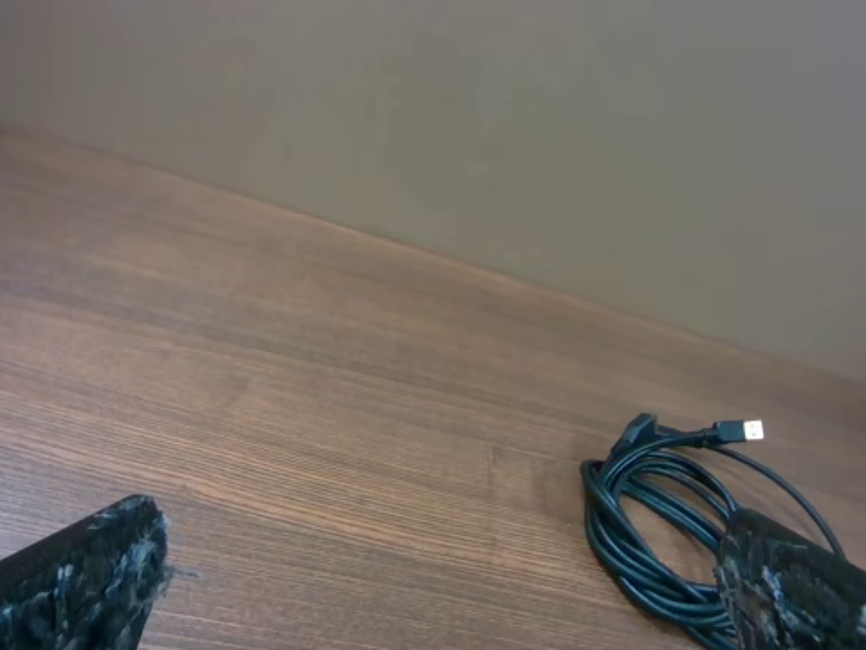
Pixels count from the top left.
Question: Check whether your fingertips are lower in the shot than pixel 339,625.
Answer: no

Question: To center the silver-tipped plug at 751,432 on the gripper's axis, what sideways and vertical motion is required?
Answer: right 0.206m / down 0.168m

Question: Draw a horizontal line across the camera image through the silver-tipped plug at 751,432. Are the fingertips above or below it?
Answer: below

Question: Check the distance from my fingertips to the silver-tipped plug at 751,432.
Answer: 0.370m

